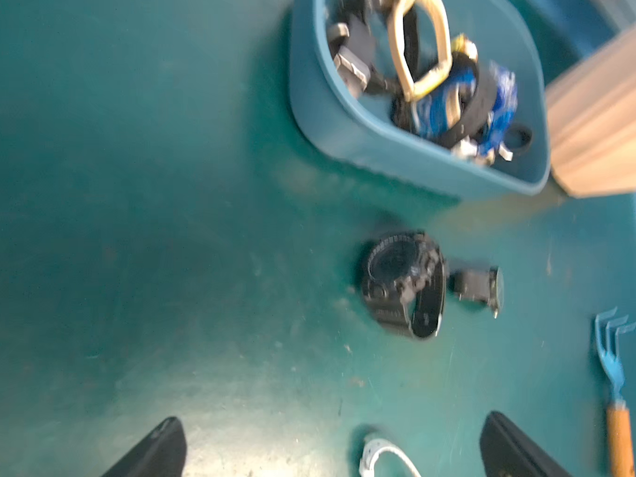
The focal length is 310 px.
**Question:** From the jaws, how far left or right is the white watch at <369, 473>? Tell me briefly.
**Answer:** 0.023 m to the right, more or less.

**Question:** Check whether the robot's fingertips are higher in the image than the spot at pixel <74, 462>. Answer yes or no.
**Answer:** Yes.

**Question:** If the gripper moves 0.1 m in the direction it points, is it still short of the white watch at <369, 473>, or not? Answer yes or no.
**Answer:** No

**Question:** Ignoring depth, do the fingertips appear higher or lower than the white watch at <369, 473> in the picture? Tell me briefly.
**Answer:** In the picture, the fingertips appear higher than the white watch at <369, 473>.

